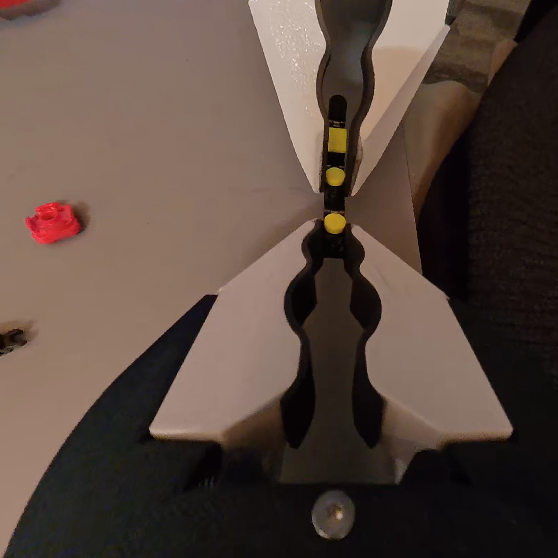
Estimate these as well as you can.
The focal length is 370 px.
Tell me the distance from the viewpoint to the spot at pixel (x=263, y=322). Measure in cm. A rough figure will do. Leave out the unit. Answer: 9
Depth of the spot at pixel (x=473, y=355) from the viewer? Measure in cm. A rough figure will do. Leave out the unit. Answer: 7
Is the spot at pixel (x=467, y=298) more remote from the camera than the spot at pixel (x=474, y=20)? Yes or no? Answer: no
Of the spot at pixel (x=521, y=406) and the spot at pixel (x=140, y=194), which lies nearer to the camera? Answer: spot at pixel (x=521, y=406)
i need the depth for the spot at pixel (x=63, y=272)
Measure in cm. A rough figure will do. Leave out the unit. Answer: 16
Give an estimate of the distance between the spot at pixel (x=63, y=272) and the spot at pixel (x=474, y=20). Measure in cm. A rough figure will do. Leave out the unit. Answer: 171
